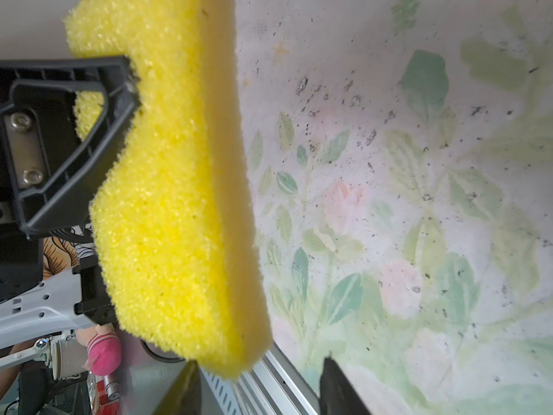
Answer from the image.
what in-plane offset gets the end effector aligned with the bright yellow sponge in the wrist cam view
Tell me briefly. Answer: Translate 25 mm to the left and 47 mm up.
